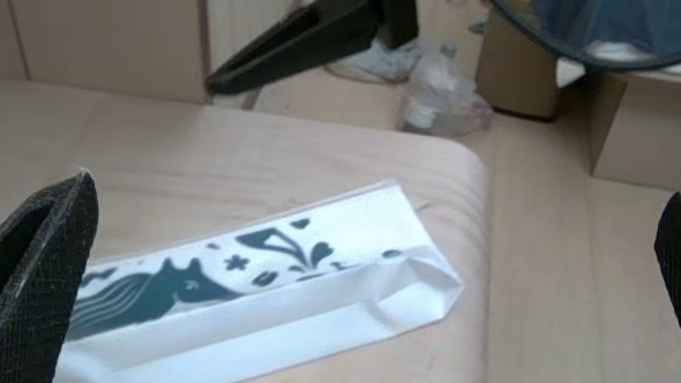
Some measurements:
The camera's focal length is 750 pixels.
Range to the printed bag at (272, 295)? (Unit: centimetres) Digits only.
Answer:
37.3
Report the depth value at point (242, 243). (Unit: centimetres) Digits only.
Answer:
39.9
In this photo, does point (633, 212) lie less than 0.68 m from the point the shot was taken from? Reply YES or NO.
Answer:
NO
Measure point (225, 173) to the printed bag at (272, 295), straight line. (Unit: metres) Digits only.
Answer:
0.098
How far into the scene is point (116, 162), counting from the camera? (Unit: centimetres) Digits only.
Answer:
44.5
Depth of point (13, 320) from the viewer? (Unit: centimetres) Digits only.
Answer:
8.7
